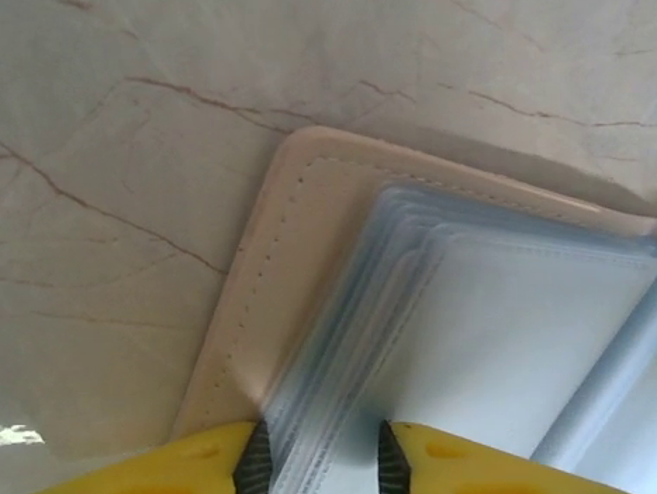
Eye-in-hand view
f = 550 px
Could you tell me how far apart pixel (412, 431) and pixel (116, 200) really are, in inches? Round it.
2 inches or so.
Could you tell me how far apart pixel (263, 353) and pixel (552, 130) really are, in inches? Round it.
2 inches or so.
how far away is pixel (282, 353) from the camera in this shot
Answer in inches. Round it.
About 3 inches.
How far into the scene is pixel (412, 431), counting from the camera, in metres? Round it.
Pixel (412, 431) sits about 0.08 metres away.
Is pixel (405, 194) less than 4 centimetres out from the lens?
no
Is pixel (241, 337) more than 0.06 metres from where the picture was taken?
yes
